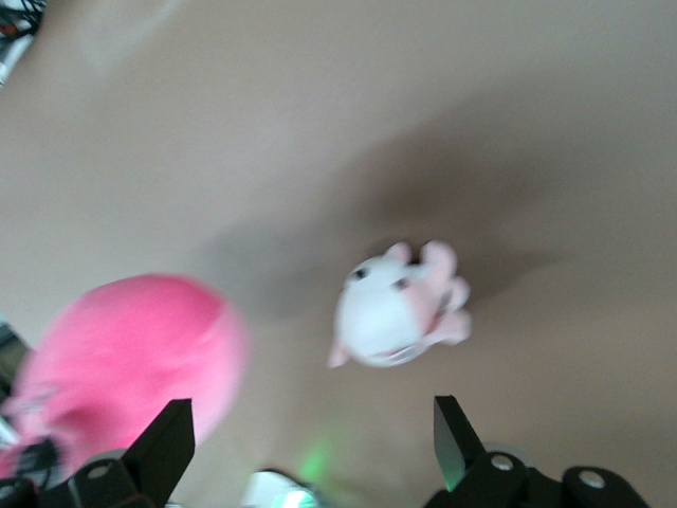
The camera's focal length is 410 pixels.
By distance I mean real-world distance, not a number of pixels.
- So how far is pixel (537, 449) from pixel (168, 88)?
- About 74.5 cm.
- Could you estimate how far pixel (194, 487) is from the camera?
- 123.4 cm, roughly.
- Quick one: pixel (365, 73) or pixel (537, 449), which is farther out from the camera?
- The more distant is pixel (537, 449).
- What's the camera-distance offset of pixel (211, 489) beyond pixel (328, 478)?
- 29.7 cm, approximately.
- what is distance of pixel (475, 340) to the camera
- 55.7 cm.
